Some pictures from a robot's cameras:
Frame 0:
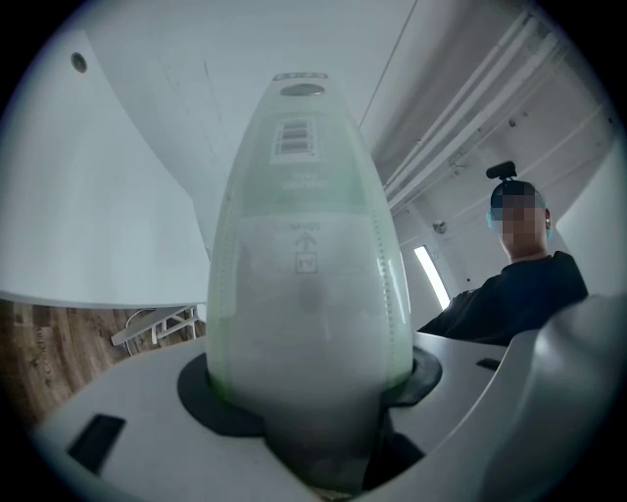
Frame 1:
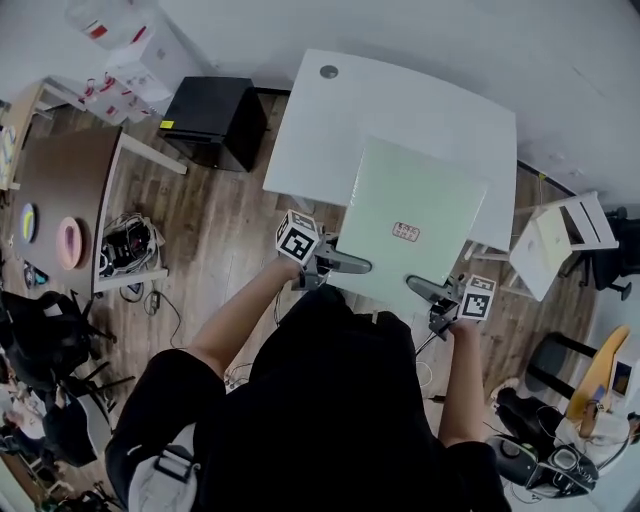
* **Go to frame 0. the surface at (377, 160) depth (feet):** 6
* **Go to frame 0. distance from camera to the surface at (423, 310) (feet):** 8
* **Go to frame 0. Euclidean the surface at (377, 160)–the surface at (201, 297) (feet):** 7
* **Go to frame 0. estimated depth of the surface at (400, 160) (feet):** 6
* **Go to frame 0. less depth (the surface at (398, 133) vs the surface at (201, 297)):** surface at (201, 297)
